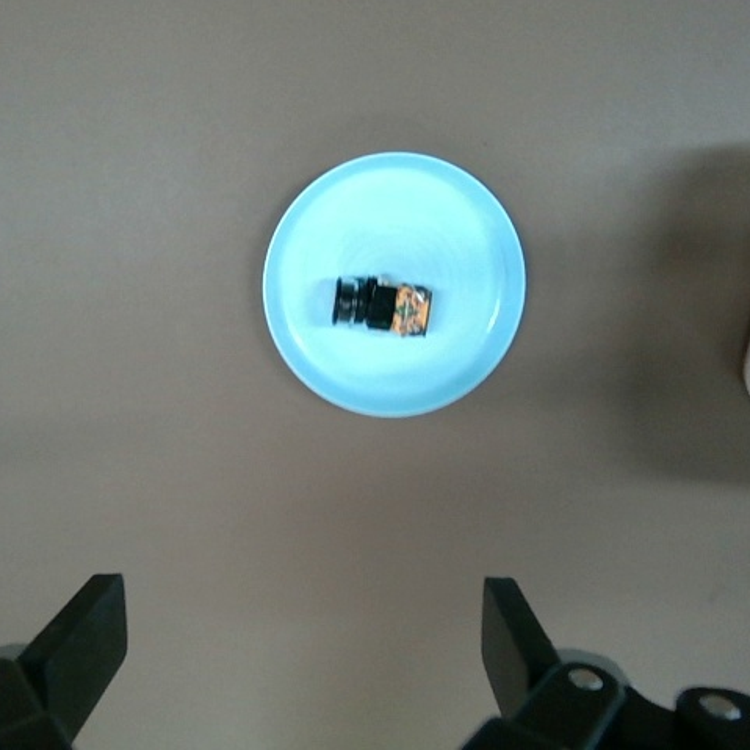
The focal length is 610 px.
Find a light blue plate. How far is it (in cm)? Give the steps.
Pixel: (396, 216)
Endpoints: (394, 154), (394, 415)
Apparent span = 415 - 154 = 261 px
Real span: about 18.6 cm
Depth = focal length * real span / apparent span = 610 * 18.6 / 261 = 43.5 cm
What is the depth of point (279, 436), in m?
0.48
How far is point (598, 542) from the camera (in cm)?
50.4
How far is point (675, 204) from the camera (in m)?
0.44
